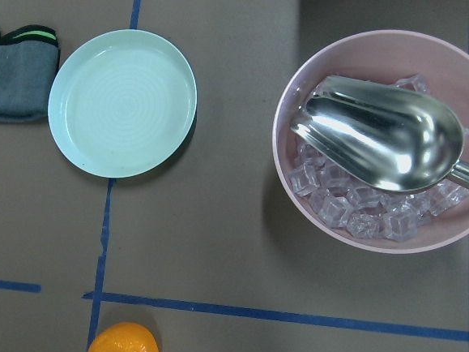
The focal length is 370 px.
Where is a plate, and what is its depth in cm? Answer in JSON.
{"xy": [122, 103], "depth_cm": 46.7}
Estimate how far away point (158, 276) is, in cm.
43.0
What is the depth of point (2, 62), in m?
0.49
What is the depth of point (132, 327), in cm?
39.8
